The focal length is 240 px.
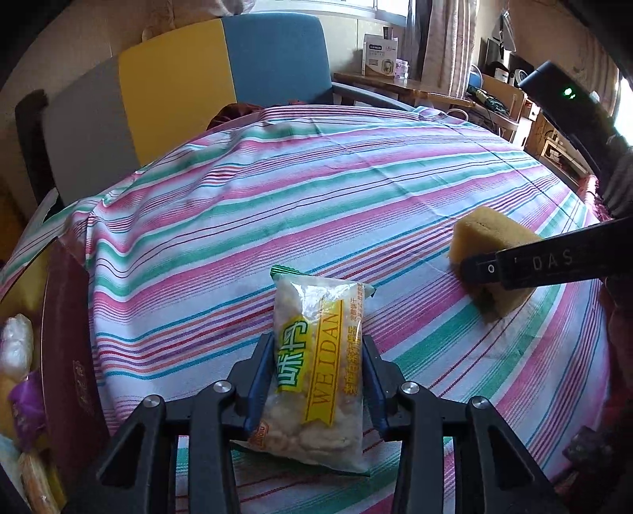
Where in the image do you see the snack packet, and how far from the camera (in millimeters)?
(317,356), 98 millimeters

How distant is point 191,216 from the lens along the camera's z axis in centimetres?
20.1

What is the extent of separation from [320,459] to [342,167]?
0.892 feet

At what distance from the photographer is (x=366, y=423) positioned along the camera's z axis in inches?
3.98

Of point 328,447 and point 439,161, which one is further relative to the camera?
point 439,161

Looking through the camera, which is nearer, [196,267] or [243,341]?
[243,341]

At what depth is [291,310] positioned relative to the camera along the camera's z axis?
4.43 inches

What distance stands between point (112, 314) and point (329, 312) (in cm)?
15.6

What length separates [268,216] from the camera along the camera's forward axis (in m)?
0.202

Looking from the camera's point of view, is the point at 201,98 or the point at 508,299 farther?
the point at 201,98

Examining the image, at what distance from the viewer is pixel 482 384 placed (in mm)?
109

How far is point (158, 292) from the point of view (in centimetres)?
14.9

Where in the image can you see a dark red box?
(67, 336)

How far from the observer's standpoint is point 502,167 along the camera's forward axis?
313 mm

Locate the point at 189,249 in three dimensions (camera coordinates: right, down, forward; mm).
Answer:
(-100, -22, 175)

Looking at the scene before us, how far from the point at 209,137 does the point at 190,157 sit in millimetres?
71

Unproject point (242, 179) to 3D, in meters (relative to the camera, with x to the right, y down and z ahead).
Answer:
(-0.078, -0.106, 0.240)

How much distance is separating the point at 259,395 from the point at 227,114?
24.08 inches

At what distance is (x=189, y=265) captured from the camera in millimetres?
165

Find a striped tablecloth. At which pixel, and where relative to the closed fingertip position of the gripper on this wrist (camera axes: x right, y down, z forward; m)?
(356, 190), offset (0.042, -0.122, 0.100)
